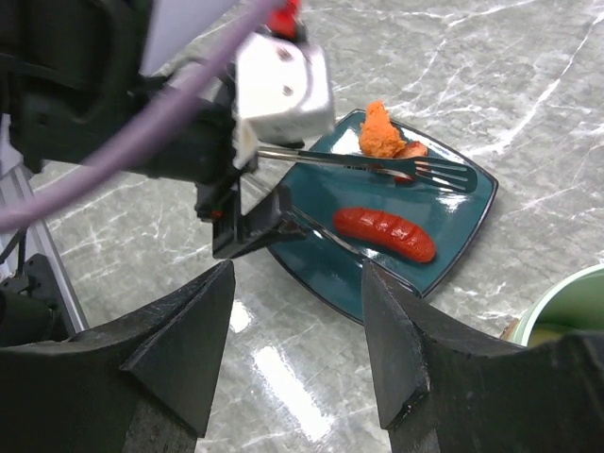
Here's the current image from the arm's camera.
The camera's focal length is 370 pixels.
Q: Estimate the left/right move needed to align the gripper with the teal plate at (451,216).
A: 12.9 centimetres to the right
Q: How far past the fingertips, in the pointing direction, is the teal plate at (451,216)?
A: 13.3 centimetres
